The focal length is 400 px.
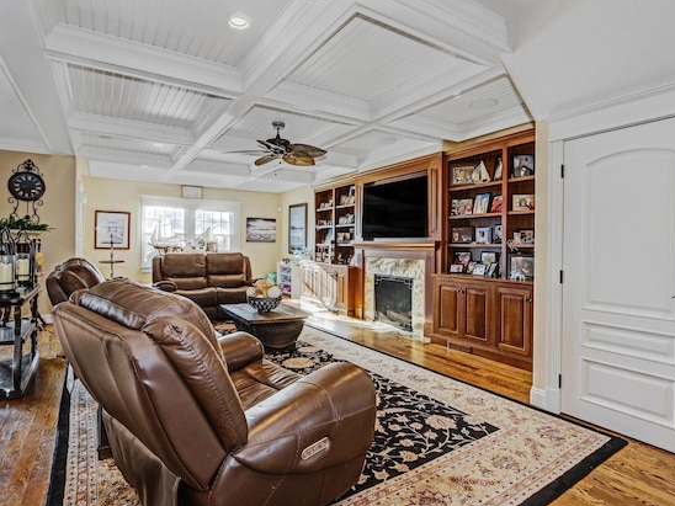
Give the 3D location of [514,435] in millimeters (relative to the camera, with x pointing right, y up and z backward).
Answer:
(1121, -1157, -2545)

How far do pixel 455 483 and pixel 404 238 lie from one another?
3874 mm

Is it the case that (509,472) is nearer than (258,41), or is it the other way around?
(509,472)

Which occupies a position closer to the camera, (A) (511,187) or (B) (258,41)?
(B) (258,41)

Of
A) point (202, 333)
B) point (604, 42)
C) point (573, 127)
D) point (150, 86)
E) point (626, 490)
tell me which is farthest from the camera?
point (150, 86)

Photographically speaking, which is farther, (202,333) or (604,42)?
(604,42)

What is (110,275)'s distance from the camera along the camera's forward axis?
787cm

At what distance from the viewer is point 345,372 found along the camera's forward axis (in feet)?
5.45

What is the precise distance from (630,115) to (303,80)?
2.48 metres

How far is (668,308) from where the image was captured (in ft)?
7.92

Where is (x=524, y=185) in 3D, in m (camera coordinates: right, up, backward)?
(2.07, 0.75, -4.45)

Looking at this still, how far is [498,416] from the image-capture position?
2813mm

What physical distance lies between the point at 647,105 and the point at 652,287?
1122 mm

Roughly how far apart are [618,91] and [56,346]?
561 cm

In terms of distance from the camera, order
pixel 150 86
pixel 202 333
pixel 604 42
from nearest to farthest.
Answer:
1. pixel 202 333
2. pixel 604 42
3. pixel 150 86

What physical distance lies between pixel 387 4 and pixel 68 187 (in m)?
5.49

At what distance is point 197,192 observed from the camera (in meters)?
8.72

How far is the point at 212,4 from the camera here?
2.48 m

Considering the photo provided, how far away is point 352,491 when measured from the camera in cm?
192

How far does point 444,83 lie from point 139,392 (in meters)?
3.18

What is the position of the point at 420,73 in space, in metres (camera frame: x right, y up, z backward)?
(0.70, 1.52, -3.40)

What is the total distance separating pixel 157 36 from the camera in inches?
113

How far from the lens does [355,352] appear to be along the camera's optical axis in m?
4.37
